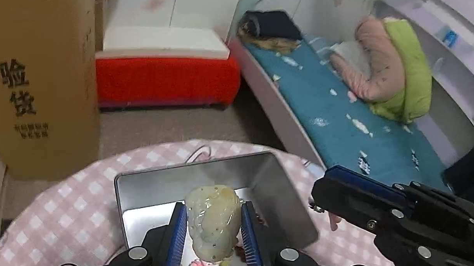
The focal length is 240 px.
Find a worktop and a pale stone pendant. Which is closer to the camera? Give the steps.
Worktop: pixel (60, 231), depth ≈ 18.5 cm
Pale stone pendant: pixel (213, 223), depth ≈ 11.6 cm
Compare the depths: 11.6 < 18.5
Closer to the camera: pale stone pendant
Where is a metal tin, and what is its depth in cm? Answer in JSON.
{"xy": [286, 200], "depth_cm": 20.9}
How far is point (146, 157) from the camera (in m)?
0.265
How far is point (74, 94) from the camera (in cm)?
66.2
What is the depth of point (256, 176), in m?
0.249
